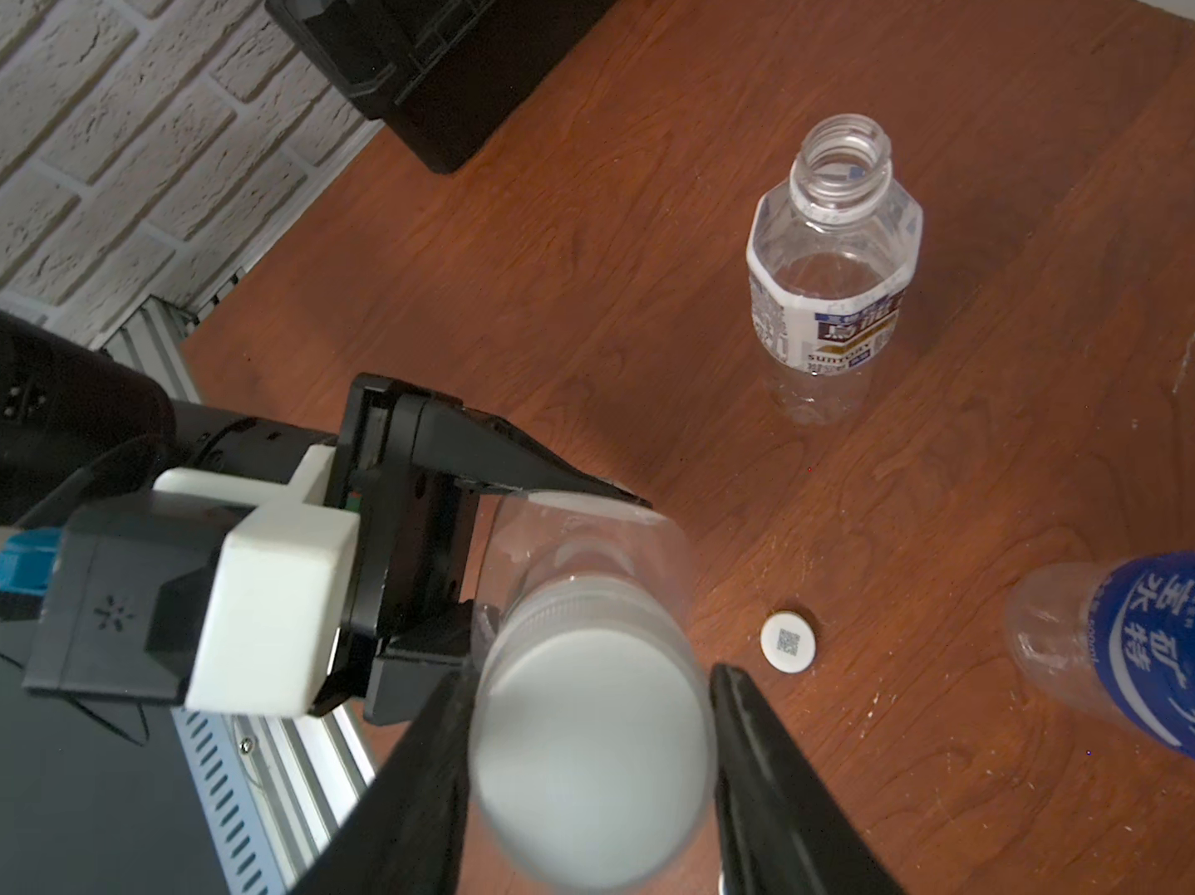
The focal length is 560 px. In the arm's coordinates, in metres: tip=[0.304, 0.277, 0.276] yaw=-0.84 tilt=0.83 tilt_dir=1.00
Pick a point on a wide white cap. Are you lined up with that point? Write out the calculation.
Wide white cap: at (592, 751)
Spot straight below the gripper: (601, 706)
Offset right in the picture ≈ 0.003 m
Offset up in the picture ≈ -0.003 m
Picture right, in the arm's axes = (cos(yaw), sin(yaw)) = (cos(-0.84), sin(-0.84)) = (0.667, -0.745)
Picture up, in the arm's axes = (-sin(yaw), cos(yaw)) = (0.745, 0.667)
Move = offset right × picture right + offset up × picture up = 0.003 × (0.667, -0.745) + (-0.003) × (0.745, 0.667) = (0.000, -0.004) m
New position = tip + move = (0.304, 0.277) + (0.000, -0.004) = (0.304, 0.273) m
Length of the move = √(0.000² + (-0.004)²) = 0.004 m
Lined up (within 0.02 m)? 0.004 < 0.02, so yes
